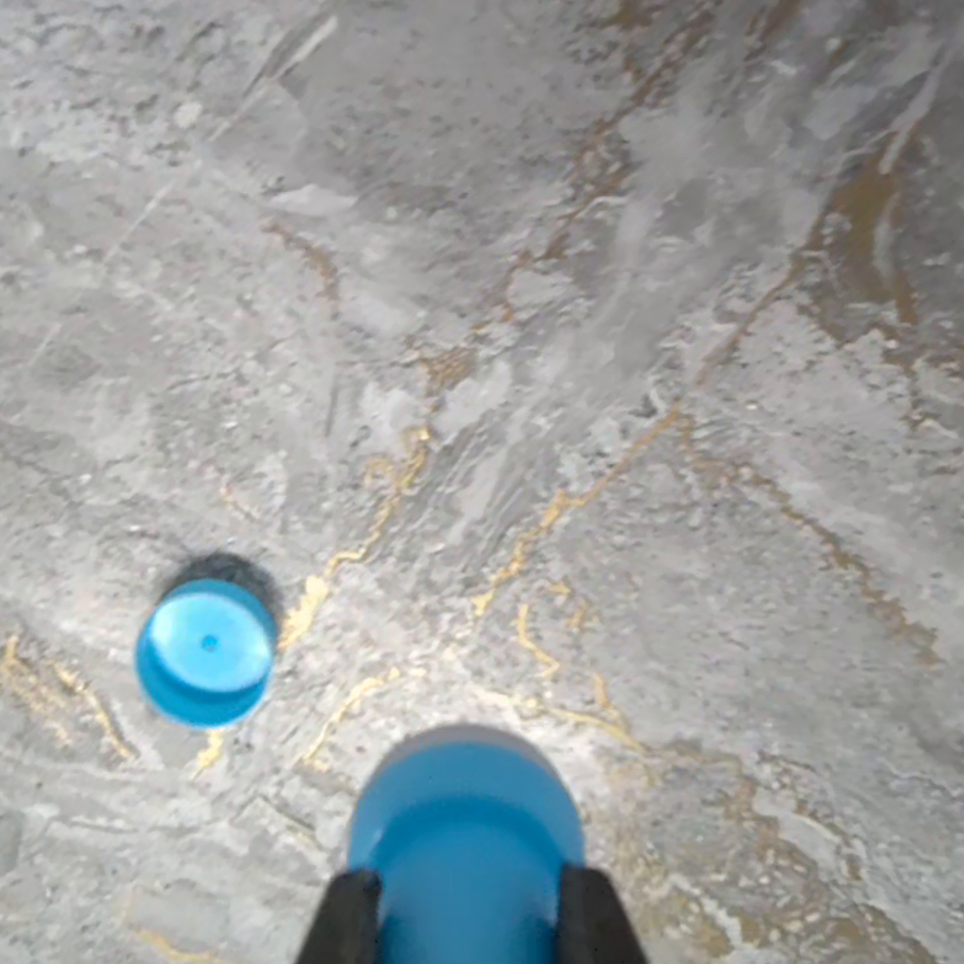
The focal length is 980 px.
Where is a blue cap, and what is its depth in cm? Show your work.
Location: (205, 650)
Edge pixels: (183, 723), (229, 583)
Size in the image = √((229 - 183)² + (723 - 583)²) = 147 px
Physical size ≈ 2.7 cm
Distance = focal length × physical size / size in the image = 980 × 2.7 / 147 = 18.0 cm
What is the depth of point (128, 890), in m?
0.204
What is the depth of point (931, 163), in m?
0.179
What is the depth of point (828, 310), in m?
0.184
